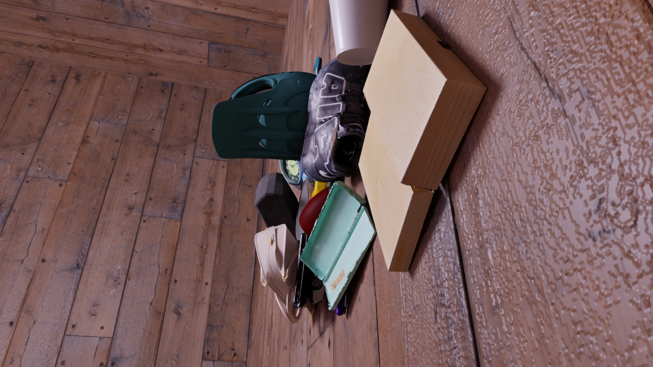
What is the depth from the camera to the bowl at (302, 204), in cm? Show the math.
Opposite edges: (308, 181), (297, 239)
True size parallel to the image plane ~ 14.1 cm
Apparent size = sqrt((308 - 297)**2 + (239 - 181)**2) = 59 px
Focal length ~ 470 px
Distance = focal length * true size / apparent size = 470 * 14.1 / 59 = 112.3 cm
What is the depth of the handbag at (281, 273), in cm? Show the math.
Opposite edges: (277, 225), (292, 323)
True size parallel to the image plane ~ 22.3 cm
Apparent size = sqrt((292 - 277)**2 + (323 - 225)**2) = 99 px
Distance = focal length * true size / apparent size = 470 * 22.3 / 99 = 105.9 cm
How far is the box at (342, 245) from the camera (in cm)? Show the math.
Opposite edges: (340, 181), (330, 310)
True size parallel to the image plane ~ 22.1 cm
Apparent size = sqrt((340 - 330)**2 + (310 - 181)**2) = 129 px
Distance = focal length * true size / apparent size = 470 * 22.1 / 129 = 80.5 cm
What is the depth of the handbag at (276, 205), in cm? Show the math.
Opposite edges: (264, 175), (299, 238)
True size parallel to the image plane ~ 19.5 cm
Apparent size = sqrt((299 - 264)**2 + (238 - 175)**2) = 72 px
Distance = focal length * true size / apparent size = 470 * 19.5 / 72 = 127.3 cm
